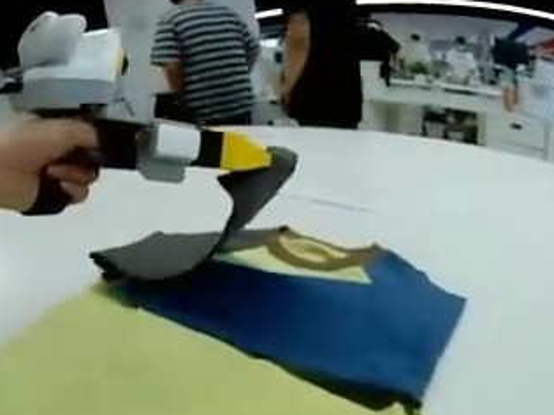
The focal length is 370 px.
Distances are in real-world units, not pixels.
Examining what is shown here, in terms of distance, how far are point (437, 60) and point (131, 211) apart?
6.05 metres

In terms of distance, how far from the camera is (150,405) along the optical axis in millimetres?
217

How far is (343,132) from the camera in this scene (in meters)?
1.10

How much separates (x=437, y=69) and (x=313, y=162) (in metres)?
5.57

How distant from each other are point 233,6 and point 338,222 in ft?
10.81

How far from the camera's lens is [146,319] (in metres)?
0.31

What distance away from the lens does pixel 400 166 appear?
2.437ft

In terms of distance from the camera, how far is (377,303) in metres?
0.31

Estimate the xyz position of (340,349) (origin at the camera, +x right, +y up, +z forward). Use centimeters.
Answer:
(5.0, -10.1, 26.1)

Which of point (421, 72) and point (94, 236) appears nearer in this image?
point (94, 236)

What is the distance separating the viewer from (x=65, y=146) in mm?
205

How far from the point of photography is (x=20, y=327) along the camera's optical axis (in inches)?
11.76

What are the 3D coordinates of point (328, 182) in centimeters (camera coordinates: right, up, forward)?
(9.1, 4.6, 65.8)

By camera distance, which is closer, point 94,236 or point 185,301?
point 185,301

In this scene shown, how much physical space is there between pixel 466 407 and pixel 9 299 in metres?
0.48

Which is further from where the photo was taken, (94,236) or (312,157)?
(312,157)

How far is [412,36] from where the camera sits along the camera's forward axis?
18.194 feet
